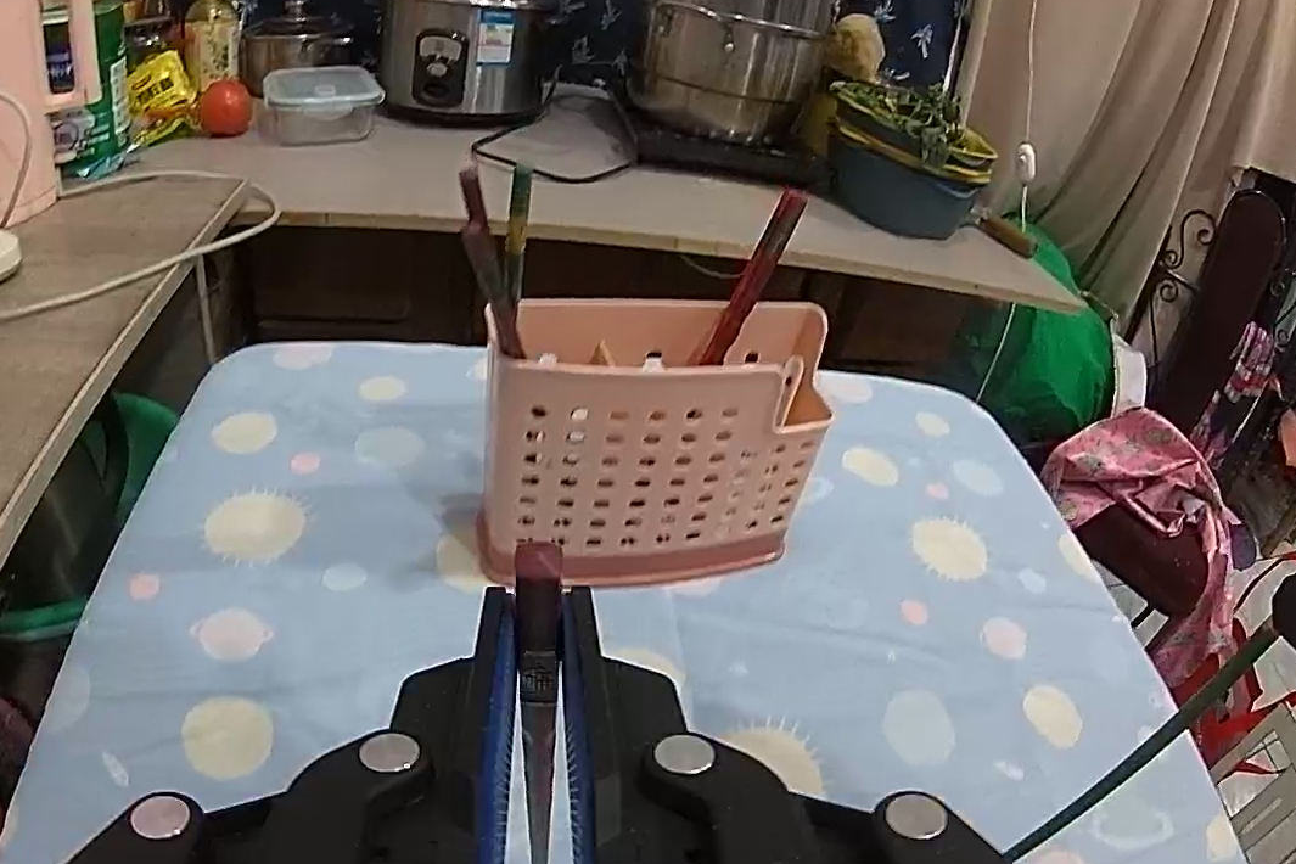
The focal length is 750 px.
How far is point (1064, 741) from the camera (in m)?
0.329
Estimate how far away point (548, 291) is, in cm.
89.6
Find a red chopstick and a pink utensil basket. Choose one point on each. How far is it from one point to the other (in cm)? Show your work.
Red chopstick: pixel (762, 262), depth ≈ 38.2 cm
Pink utensil basket: pixel (660, 476), depth ≈ 37.7 cm
Gap across the image ≈ 12.7 cm
Depth gap = 38.2 − 37.7 = 0.5 cm
Total distance = √(gap across the image² + depth gap²) = √(12.7² + 0.5²) = 12.7 cm
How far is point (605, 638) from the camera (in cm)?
39.0
